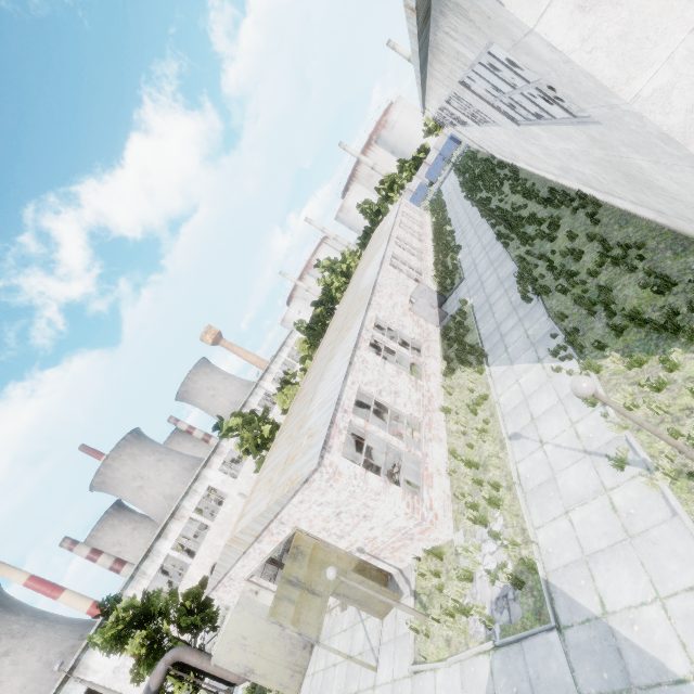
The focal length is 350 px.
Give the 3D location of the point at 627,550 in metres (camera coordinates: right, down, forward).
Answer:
(5.24, 3.80, 6.48)

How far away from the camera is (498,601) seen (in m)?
8.27

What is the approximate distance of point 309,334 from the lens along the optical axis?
144 feet

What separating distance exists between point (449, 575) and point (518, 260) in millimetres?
13374

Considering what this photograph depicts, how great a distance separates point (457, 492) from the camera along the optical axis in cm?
1187

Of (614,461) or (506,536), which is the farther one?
(506,536)

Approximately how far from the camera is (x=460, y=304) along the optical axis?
20.9 metres

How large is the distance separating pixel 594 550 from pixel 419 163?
81454 millimetres

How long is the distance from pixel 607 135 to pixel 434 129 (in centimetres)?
7527

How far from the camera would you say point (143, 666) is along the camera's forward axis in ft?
56.0

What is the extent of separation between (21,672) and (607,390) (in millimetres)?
127243

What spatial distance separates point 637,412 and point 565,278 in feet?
20.3

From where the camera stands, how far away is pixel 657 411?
7.20m

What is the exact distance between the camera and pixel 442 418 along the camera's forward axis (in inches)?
600

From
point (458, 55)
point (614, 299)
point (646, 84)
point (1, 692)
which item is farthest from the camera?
point (1, 692)

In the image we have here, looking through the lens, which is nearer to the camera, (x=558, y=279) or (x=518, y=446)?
(x=518, y=446)

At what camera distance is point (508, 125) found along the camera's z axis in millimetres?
10797

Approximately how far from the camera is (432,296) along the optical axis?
23562 millimetres

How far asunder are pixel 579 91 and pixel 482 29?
5.16 ft

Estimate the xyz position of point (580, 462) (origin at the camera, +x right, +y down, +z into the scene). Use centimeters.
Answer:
(556, 275, 826)

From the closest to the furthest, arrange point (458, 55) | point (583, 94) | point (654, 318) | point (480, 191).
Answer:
point (583, 94)
point (458, 55)
point (654, 318)
point (480, 191)

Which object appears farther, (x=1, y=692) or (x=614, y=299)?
(x=1, y=692)

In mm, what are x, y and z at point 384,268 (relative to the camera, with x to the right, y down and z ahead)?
(2710, -5696, 25141)
